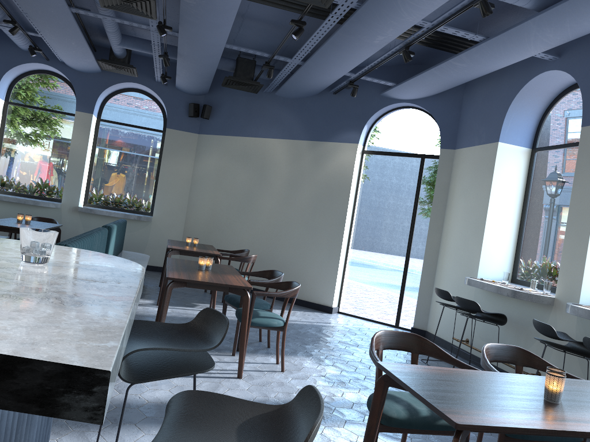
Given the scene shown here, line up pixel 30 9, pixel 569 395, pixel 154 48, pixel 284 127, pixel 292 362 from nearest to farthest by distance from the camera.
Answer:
1. pixel 569 395
2. pixel 292 362
3. pixel 30 9
4. pixel 154 48
5. pixel 284 127

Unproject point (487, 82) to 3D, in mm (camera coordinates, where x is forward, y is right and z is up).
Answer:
(6644, 2506, 1809)

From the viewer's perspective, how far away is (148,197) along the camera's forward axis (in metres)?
9.95

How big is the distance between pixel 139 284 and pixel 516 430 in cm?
139

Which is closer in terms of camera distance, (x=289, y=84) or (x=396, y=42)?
(x=396, y=42)

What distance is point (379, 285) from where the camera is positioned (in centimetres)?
781

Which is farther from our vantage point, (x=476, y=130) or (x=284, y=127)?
(x=284, y=127)

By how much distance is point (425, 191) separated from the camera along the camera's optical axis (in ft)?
24.8

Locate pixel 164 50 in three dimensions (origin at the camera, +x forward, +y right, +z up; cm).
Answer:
(728, -186, 242)

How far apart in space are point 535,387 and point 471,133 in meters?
5.00

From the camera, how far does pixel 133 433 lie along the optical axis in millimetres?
2935

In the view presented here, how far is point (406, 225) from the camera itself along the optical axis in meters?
7.66

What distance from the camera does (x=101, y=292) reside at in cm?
130

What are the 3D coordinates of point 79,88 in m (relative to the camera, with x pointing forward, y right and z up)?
(9.12, -3.84, 2.37)

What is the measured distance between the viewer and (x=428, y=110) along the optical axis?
7.41m

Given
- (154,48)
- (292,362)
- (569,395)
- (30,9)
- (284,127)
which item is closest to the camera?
(569,395)

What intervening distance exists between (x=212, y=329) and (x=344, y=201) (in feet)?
20.1

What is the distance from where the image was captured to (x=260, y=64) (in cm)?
877

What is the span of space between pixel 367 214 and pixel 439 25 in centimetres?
352

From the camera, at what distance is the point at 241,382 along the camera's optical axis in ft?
13.5

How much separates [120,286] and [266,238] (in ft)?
23.8

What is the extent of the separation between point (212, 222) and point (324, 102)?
2.96 metres

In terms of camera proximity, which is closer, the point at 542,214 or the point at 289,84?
the point at 542,214
